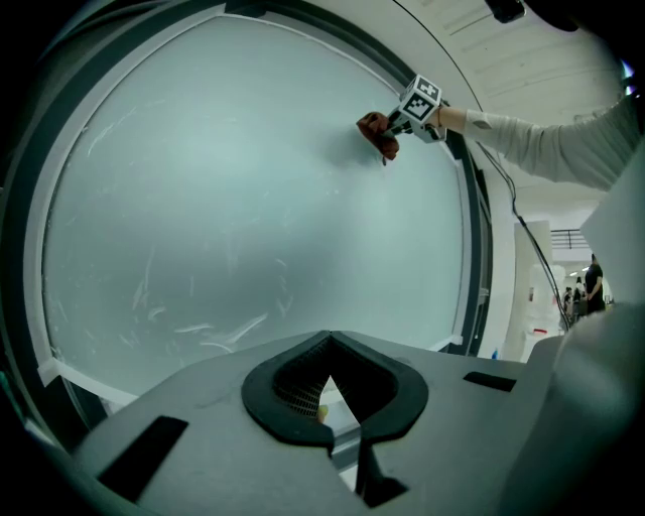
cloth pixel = (x=378, y=134)
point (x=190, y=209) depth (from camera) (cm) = 19
